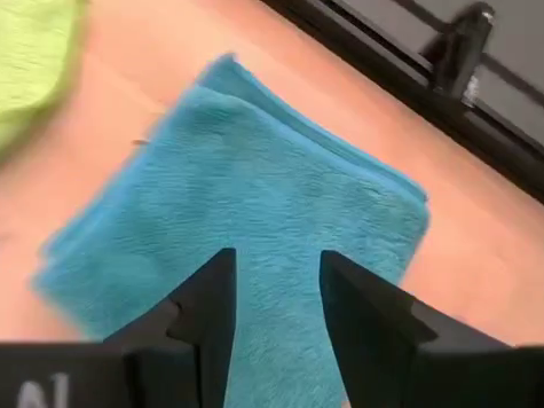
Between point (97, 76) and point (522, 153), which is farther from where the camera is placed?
point (522, 153)

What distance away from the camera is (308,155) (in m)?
0.20

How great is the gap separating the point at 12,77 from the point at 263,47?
5.54 inches

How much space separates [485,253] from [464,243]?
0.58 inches

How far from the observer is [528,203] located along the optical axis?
0.830ft

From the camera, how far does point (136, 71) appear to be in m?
0.20

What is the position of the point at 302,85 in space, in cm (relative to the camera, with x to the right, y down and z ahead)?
(1.9, -7.3, 23.0)

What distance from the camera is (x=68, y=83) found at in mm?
188

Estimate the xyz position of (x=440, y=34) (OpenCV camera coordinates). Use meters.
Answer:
(0.112, -0.113, 0.255)

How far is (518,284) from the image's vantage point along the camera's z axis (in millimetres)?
233

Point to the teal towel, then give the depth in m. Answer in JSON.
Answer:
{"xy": [261, 194], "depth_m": 0.193}

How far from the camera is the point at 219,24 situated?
0.739 ft

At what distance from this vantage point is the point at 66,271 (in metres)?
0.16

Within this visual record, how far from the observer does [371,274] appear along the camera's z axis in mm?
86

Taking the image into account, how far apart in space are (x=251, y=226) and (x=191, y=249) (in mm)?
32

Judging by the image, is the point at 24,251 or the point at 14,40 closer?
the point at 24,251

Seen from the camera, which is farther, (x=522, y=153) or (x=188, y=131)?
(x=522, y=153)

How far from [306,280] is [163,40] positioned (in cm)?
15.7
